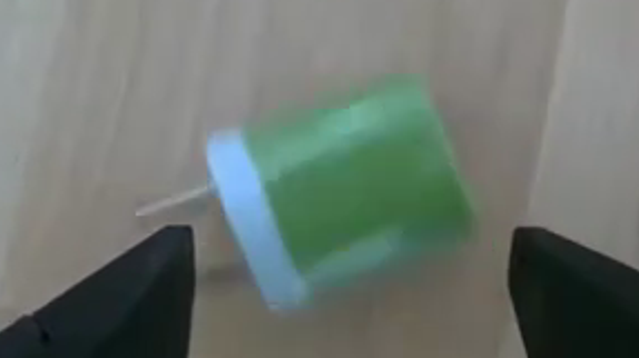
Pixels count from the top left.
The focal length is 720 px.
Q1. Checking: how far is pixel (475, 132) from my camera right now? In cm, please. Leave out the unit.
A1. 12.6

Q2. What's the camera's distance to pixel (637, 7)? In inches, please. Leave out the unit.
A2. 4.9

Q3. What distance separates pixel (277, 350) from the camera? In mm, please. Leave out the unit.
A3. 128

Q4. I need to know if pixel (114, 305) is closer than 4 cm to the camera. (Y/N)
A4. N

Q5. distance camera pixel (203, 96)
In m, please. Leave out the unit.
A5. 0.129

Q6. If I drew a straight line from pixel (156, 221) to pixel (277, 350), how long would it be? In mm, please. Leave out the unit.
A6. 31

